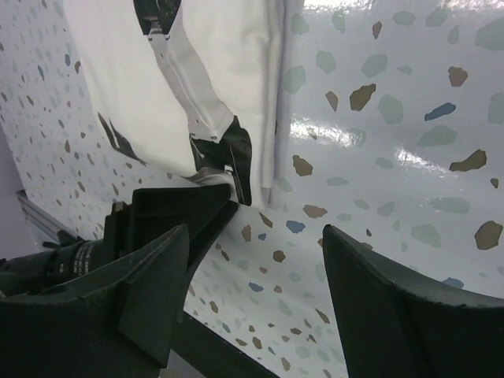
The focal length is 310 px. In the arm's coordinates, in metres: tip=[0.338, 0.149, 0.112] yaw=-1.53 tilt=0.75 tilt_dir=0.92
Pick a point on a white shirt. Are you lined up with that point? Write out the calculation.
White shirt: at (227, 63)
Spot straight below the gripper: (339, 170)
Gap right in the picture ≈ -0.082 m
Gap up in the picture ≈ 0.072 m
Picture right, in the arm's axes = (cos(yaw), sin(yaw)) = (cos(-1.53), sin(-1.53)) = (0.041, -0.999)
Picture up, in the arm's axes = (-sin(yaw), cos(yaw)) = (0.999, 0.041)
Move = gap right × picture right + gap up × picture up = -0.082 × (0.041, -0.999) + 0.072 × (0.999, 0.041) = (0.069, 0.085) m
Target = tip + move = (0.338, 0.149) + (0.069, 0.085) = (0.407, 0.234) m
Distance to move = √(0.069² + 0.085²) = 0.109 m
Lined up (within 0.02 m)? 0.109 ≥ 0.02, so no
